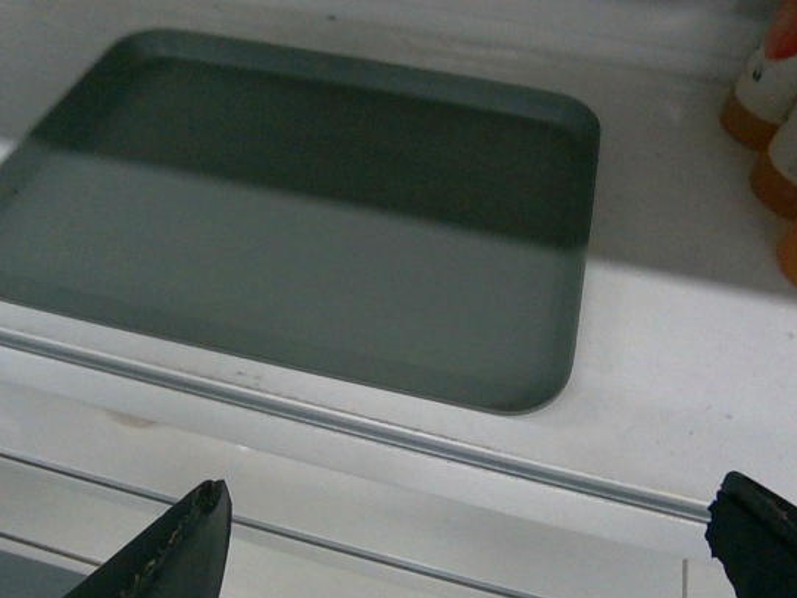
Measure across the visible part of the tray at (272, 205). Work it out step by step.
True span ≈ 34.9 cm
Opposite edges: (8, 156), (582, 263)
Span in the image = √((582 − 8)² + (263 − 156)²) = 584 px
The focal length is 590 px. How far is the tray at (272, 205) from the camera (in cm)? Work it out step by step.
Depth = focal length × true span ÷ span in the image = 590 × 34.9 ÷ 584 = 35.3 cm
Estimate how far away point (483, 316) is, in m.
0.30
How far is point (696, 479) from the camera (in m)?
0.27
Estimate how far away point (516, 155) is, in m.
0.38
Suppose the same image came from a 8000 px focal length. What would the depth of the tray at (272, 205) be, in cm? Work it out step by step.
Depth = focal length × true span ÷ span in the image = 8000 × 34.9 ÷ 584 = 478.1 cm
